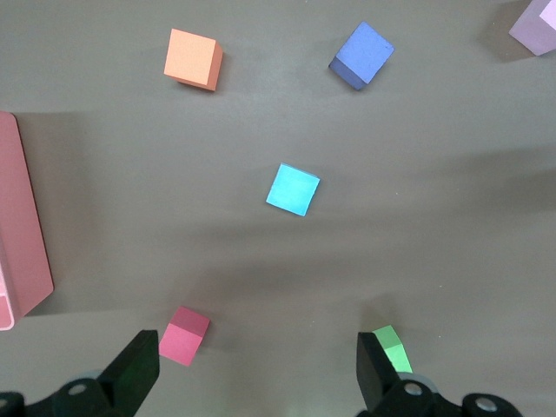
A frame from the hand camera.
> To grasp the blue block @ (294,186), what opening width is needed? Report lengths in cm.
5.8 cm
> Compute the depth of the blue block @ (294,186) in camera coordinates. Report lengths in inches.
19.2 in
